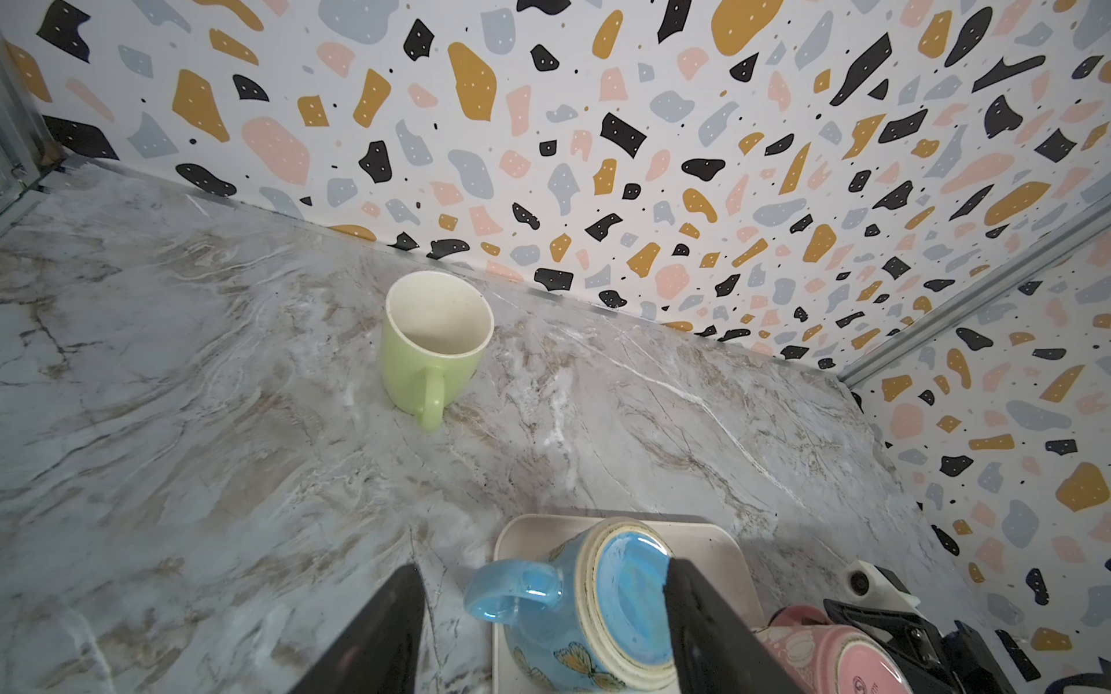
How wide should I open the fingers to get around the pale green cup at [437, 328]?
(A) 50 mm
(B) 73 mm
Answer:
(B)
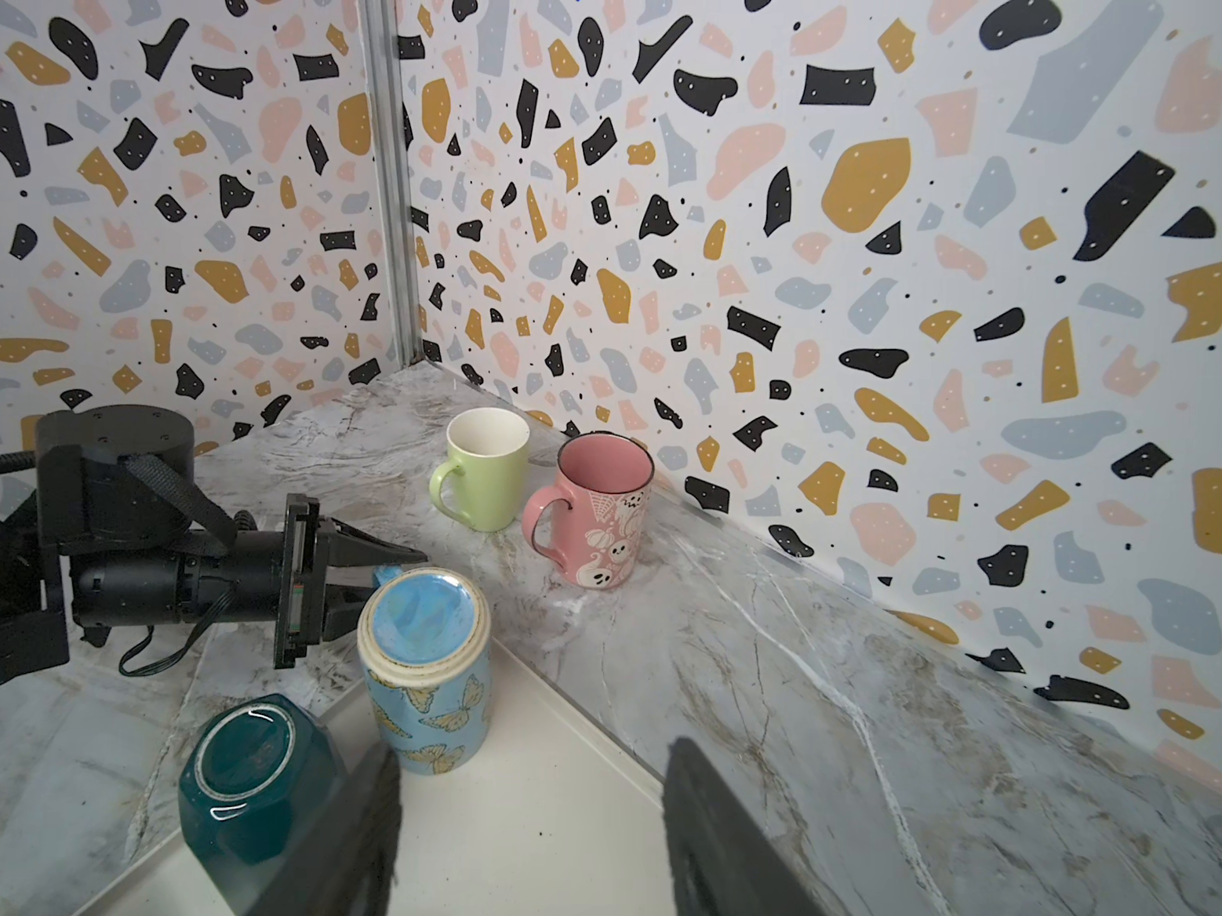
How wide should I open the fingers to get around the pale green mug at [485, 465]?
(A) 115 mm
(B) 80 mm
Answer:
(B)
